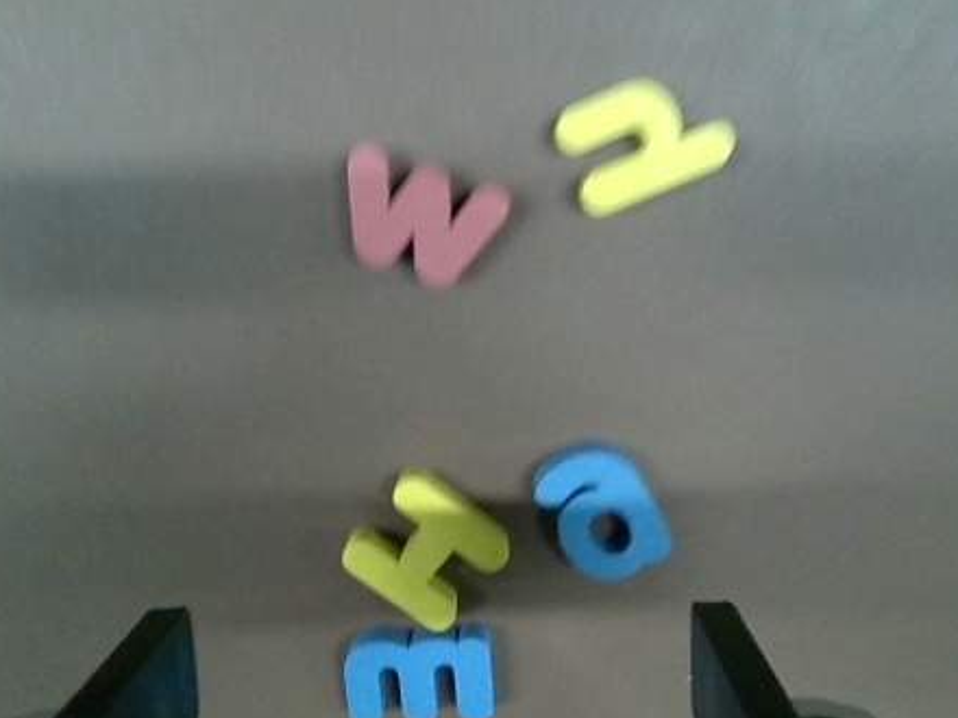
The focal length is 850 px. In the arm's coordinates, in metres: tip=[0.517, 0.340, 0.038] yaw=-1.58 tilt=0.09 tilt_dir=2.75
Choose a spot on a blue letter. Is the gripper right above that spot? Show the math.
Blue letter: at (406, 653)
Going straight down, the gripper lands at: (458, 532)
Offset right in the image ≈ -0.014 m
Offset up in the image ≈ -0.032 m
Image right, in the arm's axes = (cos(yaw), sin(yaw)) = (cos(-1.58), sin(-1.58)) = (-0.009, -1.000)
Image up, in the arm's axes = (-sin(yaw), cos(yaw)) = (1.000, -0.009)
Move = offset right × image right + offset up × image up = -0.014 × (-0.009, -1.000) + (-0.032) × (1.000, -0.009) = (-0.032, 0.014) m
Target = tip + move = (0.517, 0.340) + (-0.032, 0.014) = (0.485, 0.354) m
Distance to move = √((-0.032)² + 0.014²) = 0.035 m
Lined up (within 0.02 m)? 0.035 ≥ 0.02, so no
